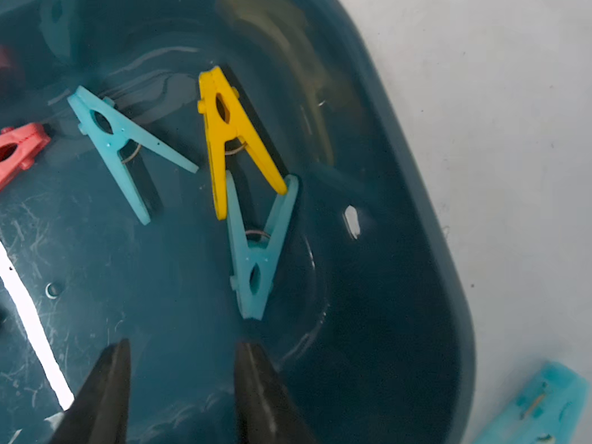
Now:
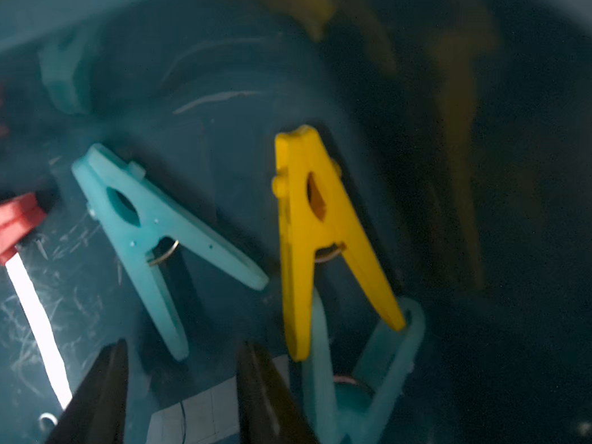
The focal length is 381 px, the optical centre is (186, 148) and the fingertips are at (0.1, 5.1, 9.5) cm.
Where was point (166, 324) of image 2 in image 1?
[135, 201]
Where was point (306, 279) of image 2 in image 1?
[220, 161]
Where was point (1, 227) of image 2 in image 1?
[23, 140]
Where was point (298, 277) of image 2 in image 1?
[215, 161]
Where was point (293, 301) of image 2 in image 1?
[214, 178]
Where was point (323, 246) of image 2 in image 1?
[229, 140]
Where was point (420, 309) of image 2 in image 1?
[296, 178]
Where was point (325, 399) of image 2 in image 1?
[239, 238]
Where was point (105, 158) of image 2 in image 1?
[88, 91]
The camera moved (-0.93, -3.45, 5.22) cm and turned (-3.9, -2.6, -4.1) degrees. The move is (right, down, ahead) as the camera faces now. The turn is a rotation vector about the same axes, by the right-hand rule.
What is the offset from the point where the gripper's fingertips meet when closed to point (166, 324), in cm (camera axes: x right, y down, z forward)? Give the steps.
Same point in image 1: (135, 201)
Lens distortion: small
Without the rotation = (135, 201) rotated by (3.9, 2.6, 4.1) degrees = (150, 171)
Parallax in y = 171 - 324 = -153 px
Pixels from centre = 171 - 148 = 23 px
Depth = (focal length * move down - pixels from centre * move ahead) / parallax = (381 * (-3.45) - 23 * 5.22) / (-153) = (-1314.45 - 120.06) / (-153) = -1434.51 / (-153) = 9.4 cm
Right of the camera ≈ -0.5 cm
Down from the camera ≈ 4.0 cm
From the fingertips = (right, down, depth) - fingertips = (-0.5, 4.0, 9.4) - (0.1, 5.1, 9.5) = (-0.6, -1.1, -0.1) cm
Between the fingers? yes
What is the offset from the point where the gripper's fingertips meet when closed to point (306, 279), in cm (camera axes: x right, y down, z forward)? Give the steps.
Same point in image 1: (220, 161)
Lens distortion: small
Without the rotation = (220, 161) rotated by (3.9, 2.6, 4.1) degrees = (237, 138)
Parallax in y = 138 - 279 = -141 px
Pixels from centre = 138 - 148 = -10 px
Depth = (focal length * move down - pixels from centre * move ahead) / parallax = (381 * (-3.45) - (-10) * 5.22) / (-141) = (-1314.45 - (-52.2)) / (-141) = -1262.25 / (-141) = 9.0 cm
Right of the camera ≈ 2.8 cm
Down from the camera ≈ 2.9 cm
From the fingertips = (right, down, depth) - fingertips = (2.8, 2.9, 9.0) - (0.1, 5.1, 9.5) = (2.7, -2.2, -0.5) cm
Between the fingers? no
